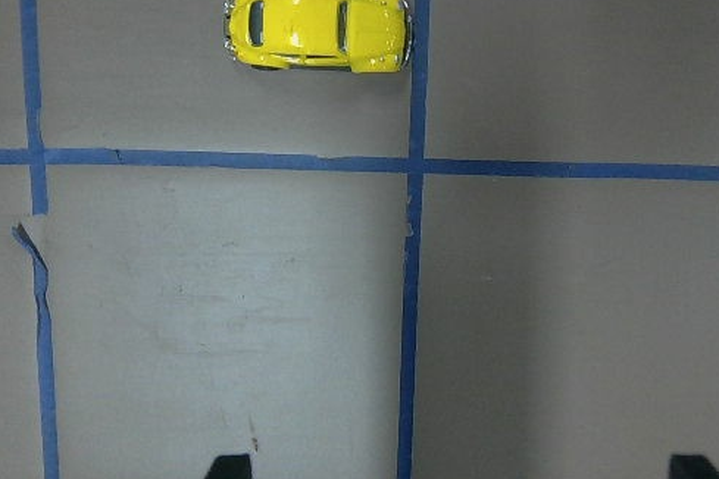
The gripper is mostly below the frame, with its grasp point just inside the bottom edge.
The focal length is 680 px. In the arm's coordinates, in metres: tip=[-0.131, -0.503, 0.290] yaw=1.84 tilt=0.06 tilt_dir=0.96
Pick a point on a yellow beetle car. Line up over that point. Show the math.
Yellow beetle car: at (278, 30)
Spot straight below the gripper: (405, 247)
Offset right in the picture ≈ -0.074 m
Offset up in the picture ≈ 0.137 m
Picture right, in the arm's axes = (cos(yaw), sin(yaw)) = (cos(1.84), sin(1.84)) = (-0.266, 0.964)
Picture up, in the arm's axes = (-sin(yaw), cos(yaw)) = (-0.964, -0.266)
Move = offset right × picture right + offset up × picture up = -0.074 × (-0.266, 0.964) + 0.137 × (-0.964, -0.266) = (-0.112, -0.108) m
Goal = tip + move = (-0.131, -0.503) + (-0.112, -0.108) = (-0.243, -0.611) m
Length of the move = √((-0.112)² + (-0.108)²) = 0.156 m
Already lined up (within 0.02 m)? 0.156 ≥ 0.02, so no
